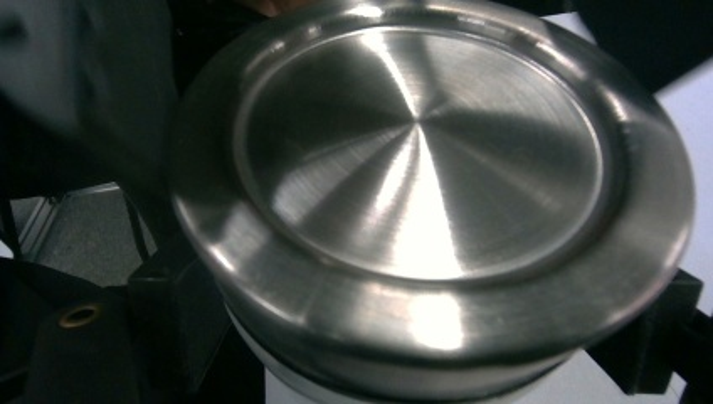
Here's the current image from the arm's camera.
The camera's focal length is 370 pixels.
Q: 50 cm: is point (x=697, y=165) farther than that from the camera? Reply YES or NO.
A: NO
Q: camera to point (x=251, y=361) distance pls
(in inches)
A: 8 in
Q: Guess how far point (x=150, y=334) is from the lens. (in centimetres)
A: 7 cm
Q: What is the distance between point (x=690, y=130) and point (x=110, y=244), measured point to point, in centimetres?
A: 138 cm
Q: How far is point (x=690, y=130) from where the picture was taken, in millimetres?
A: 296 mm
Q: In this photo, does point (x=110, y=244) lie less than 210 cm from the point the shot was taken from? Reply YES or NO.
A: YES
